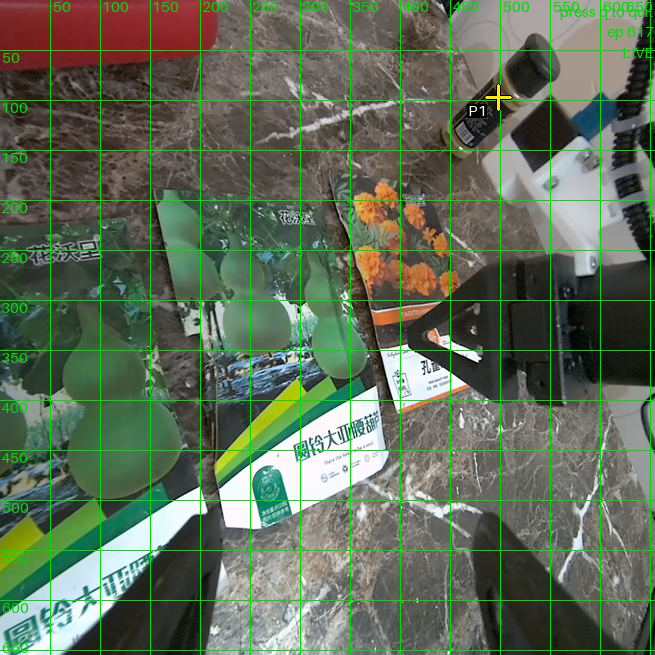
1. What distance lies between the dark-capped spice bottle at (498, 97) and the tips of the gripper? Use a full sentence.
The gap between the jaw tips and the dark-capped spice bottle at (498, 97) is about 37.0 centimeters.
